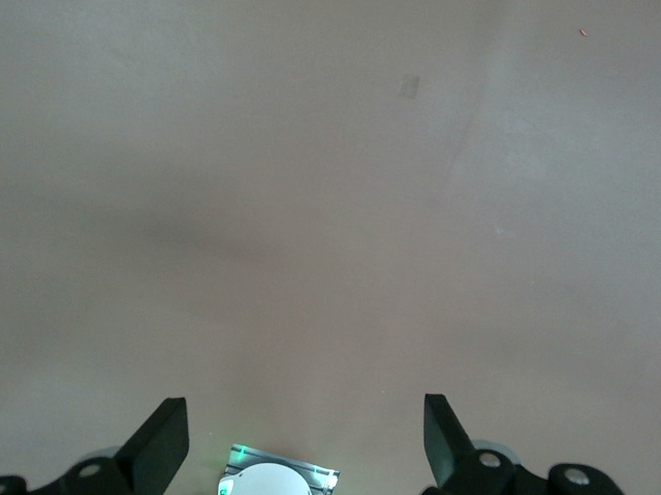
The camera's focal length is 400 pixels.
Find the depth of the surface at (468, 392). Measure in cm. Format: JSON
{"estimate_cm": 66.6}
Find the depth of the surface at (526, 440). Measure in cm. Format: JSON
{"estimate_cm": 69.0}
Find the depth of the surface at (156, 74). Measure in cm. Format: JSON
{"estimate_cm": 54.0}
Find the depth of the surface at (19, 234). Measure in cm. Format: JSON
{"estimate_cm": 60.9}
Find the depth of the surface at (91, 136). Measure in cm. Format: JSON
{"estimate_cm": 56.5}
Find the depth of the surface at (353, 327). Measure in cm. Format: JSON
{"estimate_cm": 63.8}
